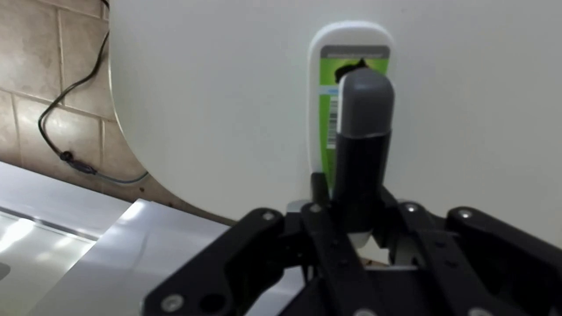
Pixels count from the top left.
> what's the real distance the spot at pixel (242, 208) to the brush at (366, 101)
0.14 metres
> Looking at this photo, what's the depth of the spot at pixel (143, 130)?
0.21 metres
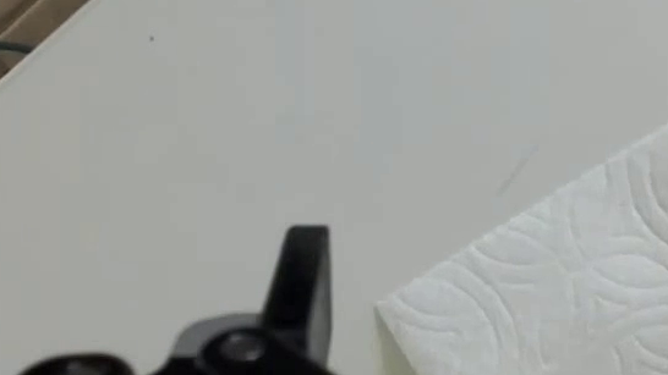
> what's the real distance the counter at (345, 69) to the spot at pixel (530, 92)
0.05 metres
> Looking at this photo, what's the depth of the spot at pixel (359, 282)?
0.27 metres
